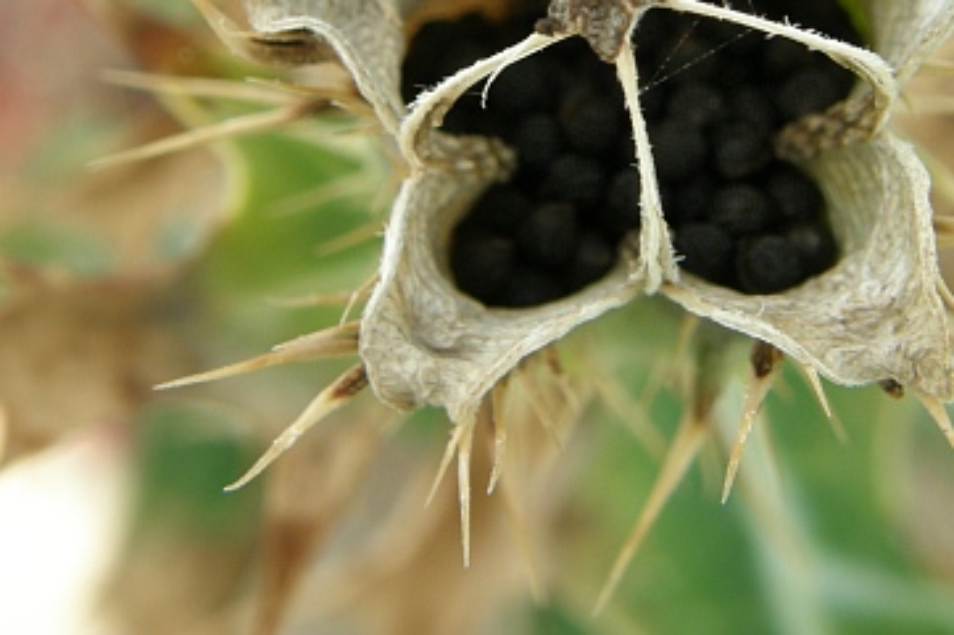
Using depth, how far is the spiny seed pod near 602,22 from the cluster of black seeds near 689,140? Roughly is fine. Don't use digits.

Seven millimetres.

